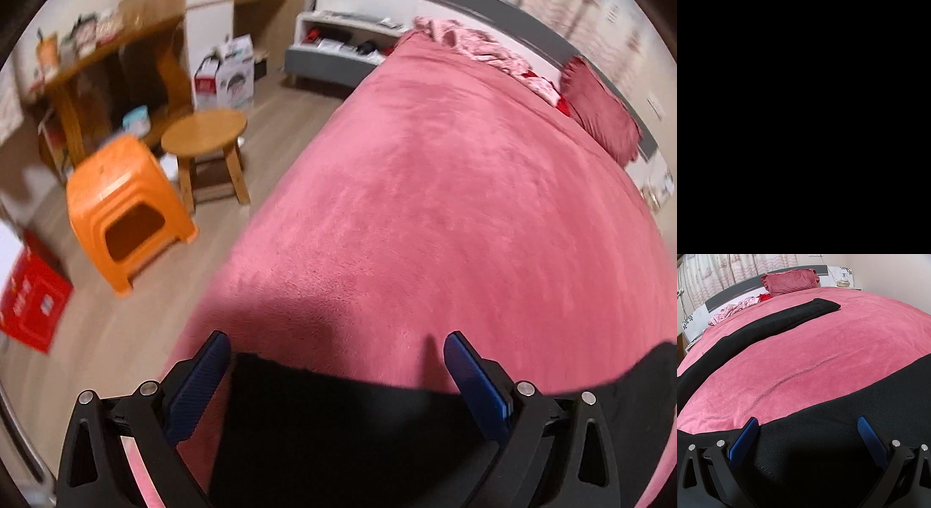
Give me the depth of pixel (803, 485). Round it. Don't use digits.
Seven centimetres.
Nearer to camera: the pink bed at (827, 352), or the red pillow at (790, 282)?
The pink bed.
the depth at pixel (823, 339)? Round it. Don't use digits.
Nineteen centimetres.
